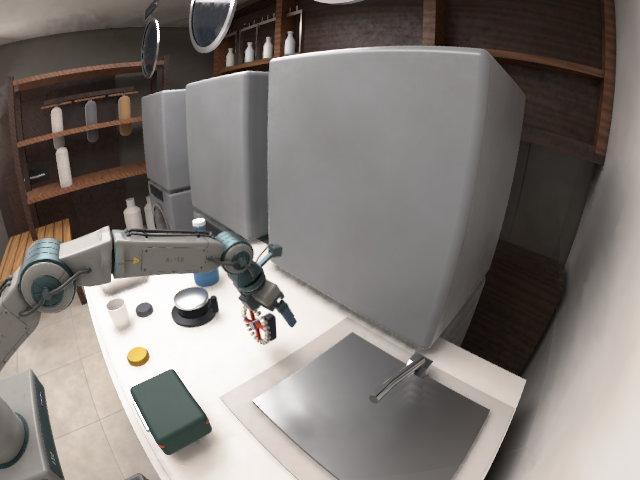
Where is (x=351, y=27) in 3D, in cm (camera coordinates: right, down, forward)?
(23.7, -160.1, 190.7)

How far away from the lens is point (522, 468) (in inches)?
19.64

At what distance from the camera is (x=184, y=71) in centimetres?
340.2

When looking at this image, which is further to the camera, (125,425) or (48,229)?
(48,229)

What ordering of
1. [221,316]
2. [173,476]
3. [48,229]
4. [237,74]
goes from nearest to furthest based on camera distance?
1. [173,476]
2. [221,316]
3. [237,74]
4. [48,229]

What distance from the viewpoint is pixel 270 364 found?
834 mm

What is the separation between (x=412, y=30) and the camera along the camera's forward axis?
1613 millimetres

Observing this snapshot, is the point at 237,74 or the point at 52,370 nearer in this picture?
the point at 237,74

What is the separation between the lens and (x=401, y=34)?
1675 mm

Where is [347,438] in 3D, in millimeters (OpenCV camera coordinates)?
(64, 463, 607)

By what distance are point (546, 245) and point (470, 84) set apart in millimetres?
1624

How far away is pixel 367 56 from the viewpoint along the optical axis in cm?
70.8

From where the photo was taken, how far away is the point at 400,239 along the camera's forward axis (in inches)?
32.13

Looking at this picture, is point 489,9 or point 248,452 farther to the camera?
point 489,9

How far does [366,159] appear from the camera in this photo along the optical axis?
819 mm

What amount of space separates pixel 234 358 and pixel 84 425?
138.0cm

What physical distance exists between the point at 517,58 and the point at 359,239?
1.302 m

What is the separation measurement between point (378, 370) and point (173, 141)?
223.9cm

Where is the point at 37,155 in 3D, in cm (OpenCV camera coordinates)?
(-323.2, -96.7, 233.1)

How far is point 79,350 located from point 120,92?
2783 mm

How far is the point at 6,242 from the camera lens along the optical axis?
2.308 m

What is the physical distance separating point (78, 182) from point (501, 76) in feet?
11.549

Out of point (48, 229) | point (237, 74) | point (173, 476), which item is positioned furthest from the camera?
point (48, 229)
